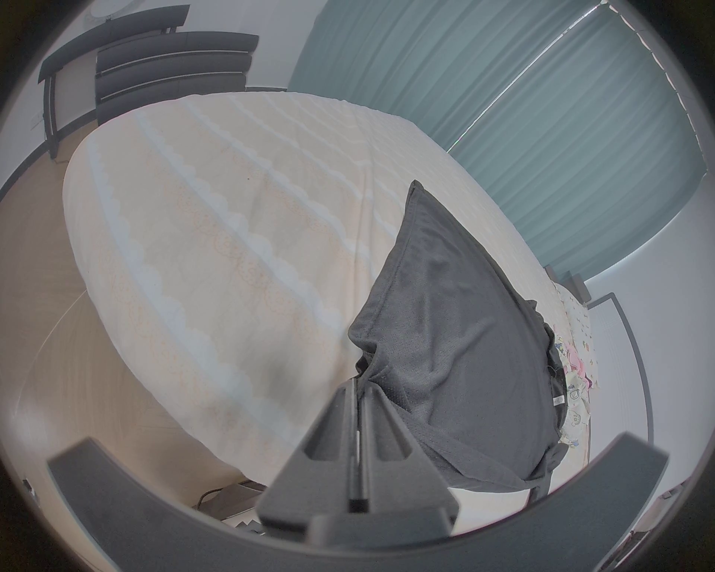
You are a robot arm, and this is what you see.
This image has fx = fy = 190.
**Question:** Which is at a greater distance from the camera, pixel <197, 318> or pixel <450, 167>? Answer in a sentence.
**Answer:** The more distant is pixel <450, 167>.

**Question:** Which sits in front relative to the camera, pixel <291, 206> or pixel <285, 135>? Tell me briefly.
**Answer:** pixel <291, 206>

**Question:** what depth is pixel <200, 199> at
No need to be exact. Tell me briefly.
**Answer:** Roughly 127 millimetres.

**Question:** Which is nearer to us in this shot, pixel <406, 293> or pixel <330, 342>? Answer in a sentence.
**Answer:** It looks like pixel <330, 342> is nearer.

